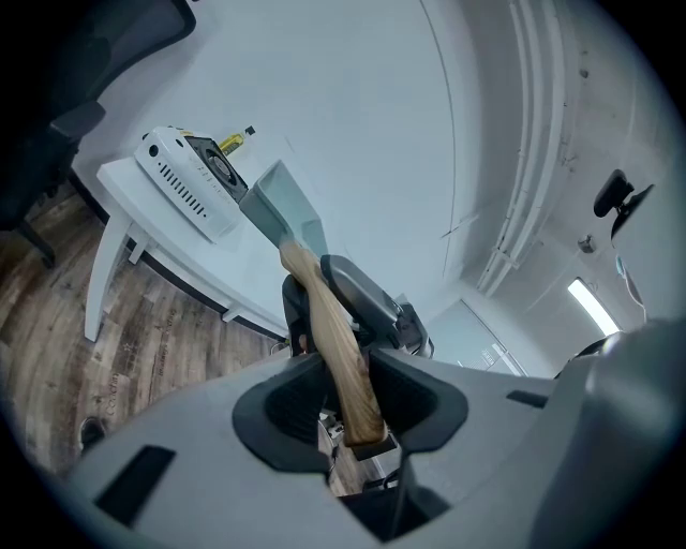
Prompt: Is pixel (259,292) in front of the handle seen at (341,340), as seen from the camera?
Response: No

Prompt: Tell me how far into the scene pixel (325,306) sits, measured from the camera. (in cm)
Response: 9.7 centimetres

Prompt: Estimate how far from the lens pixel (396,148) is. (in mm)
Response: 826 millimetres

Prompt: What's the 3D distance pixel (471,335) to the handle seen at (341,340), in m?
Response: 3.155 metres

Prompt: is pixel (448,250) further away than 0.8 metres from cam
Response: Yes

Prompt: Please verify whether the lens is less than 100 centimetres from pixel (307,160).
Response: Yes

